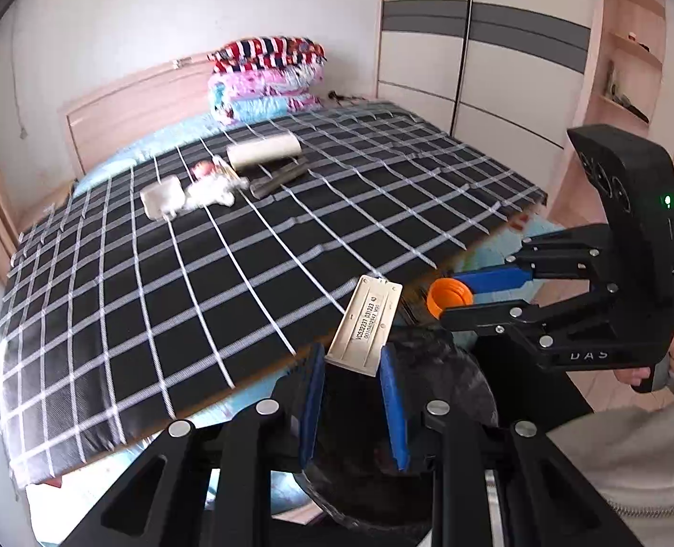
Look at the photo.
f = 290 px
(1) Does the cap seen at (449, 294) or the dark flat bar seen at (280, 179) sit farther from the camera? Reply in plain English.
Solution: The dark flat bar is deeper.
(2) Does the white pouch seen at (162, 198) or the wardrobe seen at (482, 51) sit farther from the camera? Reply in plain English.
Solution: The wardrobe is deeper.
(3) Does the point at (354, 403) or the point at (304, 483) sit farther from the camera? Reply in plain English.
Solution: The point at (354, 403) is deeper.
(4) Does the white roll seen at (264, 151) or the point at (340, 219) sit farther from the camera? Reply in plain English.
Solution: The white roll seen at (264, 151) is deeper.
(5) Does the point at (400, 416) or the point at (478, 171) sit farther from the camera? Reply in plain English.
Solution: The point at (478, 171) is deeper.
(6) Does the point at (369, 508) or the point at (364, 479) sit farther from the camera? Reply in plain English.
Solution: The point at (364, 479) is deeper.
